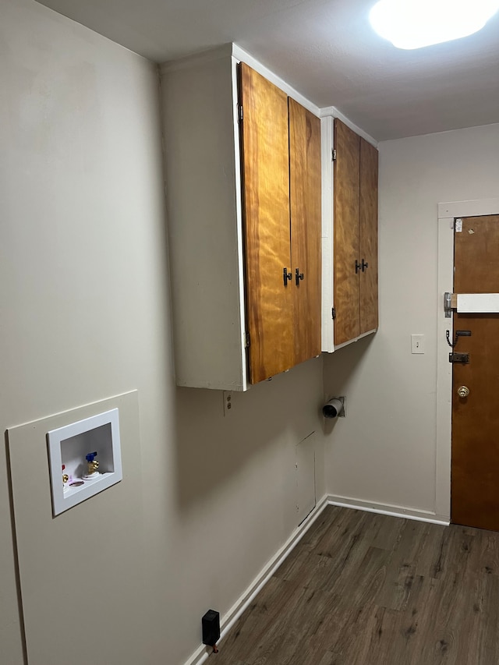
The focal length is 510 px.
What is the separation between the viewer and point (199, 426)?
2.07 metres

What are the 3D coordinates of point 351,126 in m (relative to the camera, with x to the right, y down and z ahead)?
(0.53, -1.08, 2.66)

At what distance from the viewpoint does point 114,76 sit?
1.62m

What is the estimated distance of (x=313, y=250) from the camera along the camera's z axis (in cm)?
233

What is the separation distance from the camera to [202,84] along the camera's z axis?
1753 millimetres

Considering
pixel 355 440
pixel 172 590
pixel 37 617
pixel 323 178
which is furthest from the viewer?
pixel 355 440

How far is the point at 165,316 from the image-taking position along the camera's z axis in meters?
1.88

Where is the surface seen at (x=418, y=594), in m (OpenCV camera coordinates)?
(0.83, 1.29, 2.48)

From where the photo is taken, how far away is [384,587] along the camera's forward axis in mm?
2551

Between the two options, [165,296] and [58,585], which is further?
[165,296]

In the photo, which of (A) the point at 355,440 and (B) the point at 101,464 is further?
(A) the point at 355,440

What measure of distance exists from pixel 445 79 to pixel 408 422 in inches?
78.4

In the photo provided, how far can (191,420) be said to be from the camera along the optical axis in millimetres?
2023

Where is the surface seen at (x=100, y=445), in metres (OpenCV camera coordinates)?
(-0.48, 0.36, 1.62)

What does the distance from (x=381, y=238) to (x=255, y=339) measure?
5.50ft

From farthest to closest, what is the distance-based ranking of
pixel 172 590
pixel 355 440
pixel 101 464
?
pixel 355 440, pixel 172 590, pixel 101 464

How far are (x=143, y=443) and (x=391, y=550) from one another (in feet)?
6.00

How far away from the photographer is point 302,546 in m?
2.95

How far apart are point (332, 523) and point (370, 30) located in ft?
8.92

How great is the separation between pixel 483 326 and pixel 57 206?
2.45m

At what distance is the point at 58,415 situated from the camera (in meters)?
1.43

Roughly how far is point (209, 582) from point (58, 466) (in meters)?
1.07

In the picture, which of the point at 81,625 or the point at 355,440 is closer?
the point at 81,625
